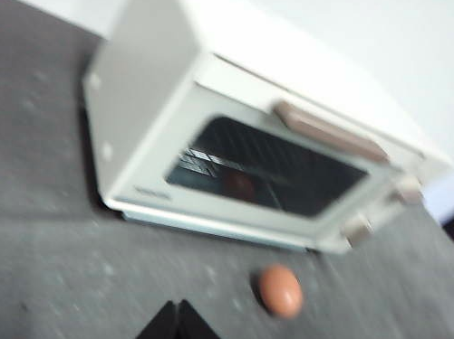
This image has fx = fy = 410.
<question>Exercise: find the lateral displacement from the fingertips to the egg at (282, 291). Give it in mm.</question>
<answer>right: 111 mm</answer>
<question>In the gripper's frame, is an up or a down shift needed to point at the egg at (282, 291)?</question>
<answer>down</answer>
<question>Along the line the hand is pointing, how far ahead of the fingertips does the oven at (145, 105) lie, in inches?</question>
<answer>9.7 in</answer>
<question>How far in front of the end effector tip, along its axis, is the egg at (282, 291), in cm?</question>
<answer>28.0 cm</answer>
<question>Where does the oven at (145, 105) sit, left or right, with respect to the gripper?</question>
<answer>left</answer>
